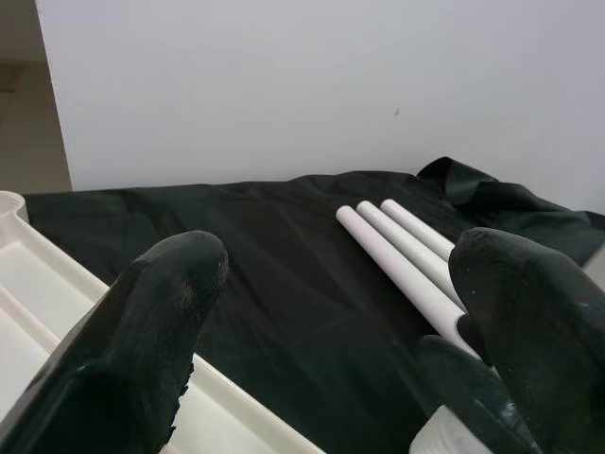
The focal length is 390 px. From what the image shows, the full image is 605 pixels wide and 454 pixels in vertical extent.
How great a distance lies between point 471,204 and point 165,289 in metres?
0.66

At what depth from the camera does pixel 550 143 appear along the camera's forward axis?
0.90m

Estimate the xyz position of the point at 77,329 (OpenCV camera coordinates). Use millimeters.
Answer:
(-37, 17, 61)

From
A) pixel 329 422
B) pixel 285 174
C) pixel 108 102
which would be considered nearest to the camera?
pixel 329 422

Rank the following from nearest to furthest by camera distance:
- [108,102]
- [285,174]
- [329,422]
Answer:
1. [329,422]
2. [108,102]
3. [285,174]

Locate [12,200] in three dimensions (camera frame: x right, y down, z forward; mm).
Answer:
(-317, -29, 402)

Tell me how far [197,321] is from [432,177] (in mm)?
721

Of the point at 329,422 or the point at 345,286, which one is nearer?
the point at 329,422

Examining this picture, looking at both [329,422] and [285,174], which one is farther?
[285,174]

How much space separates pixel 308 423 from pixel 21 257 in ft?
1.08

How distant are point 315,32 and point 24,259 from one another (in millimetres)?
447

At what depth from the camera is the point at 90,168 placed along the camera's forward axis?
0.46m

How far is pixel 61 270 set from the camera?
37.7 centimetres

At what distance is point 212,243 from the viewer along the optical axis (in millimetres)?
96

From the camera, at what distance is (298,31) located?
510 millimetres

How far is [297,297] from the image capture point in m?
0.42

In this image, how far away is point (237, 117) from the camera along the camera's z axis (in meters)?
0.53

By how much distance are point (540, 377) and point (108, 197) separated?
52.8cm

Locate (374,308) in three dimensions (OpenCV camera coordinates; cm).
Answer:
(7.4, 9.1, 42.4)

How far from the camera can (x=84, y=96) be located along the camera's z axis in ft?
1.39

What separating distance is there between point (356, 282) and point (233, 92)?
0.30 m

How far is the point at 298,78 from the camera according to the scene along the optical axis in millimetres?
544
